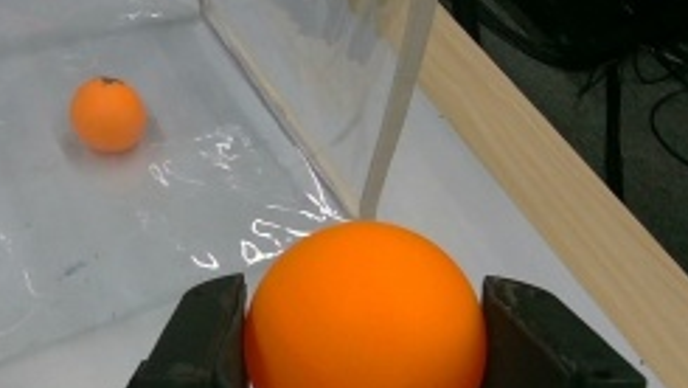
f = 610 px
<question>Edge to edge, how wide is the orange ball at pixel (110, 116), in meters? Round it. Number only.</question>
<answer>0.04</answer>
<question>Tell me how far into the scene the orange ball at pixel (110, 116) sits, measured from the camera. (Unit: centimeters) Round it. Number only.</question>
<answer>33</answer>
